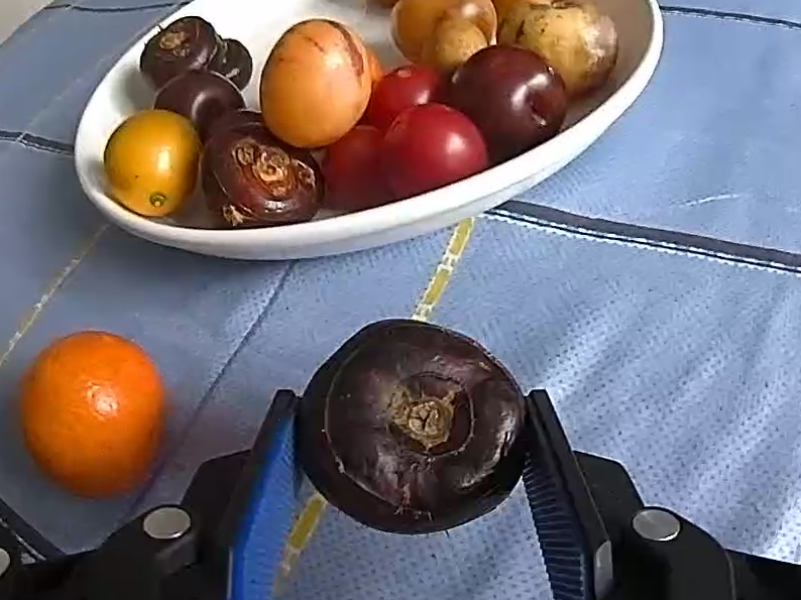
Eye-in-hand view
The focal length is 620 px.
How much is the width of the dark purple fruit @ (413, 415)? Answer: 4.1 cm
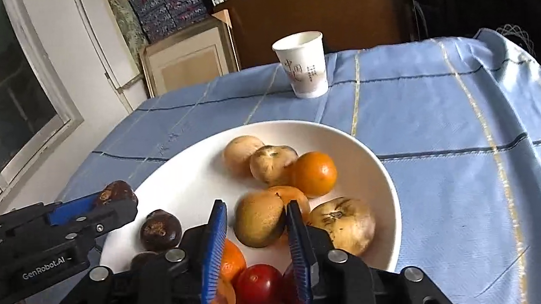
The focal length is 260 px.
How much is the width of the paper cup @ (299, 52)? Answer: 5.9 cm
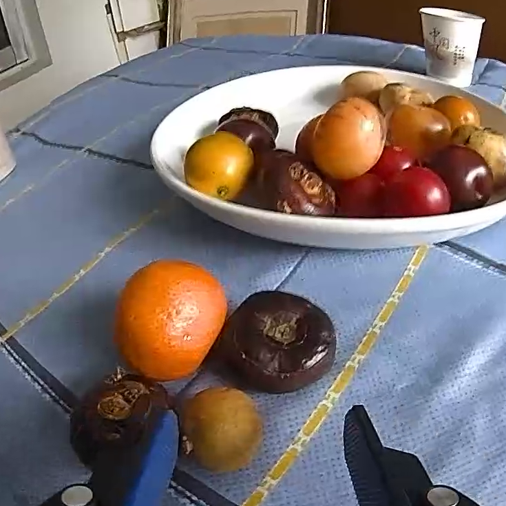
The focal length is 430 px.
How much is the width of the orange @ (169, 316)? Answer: 3.9 cm
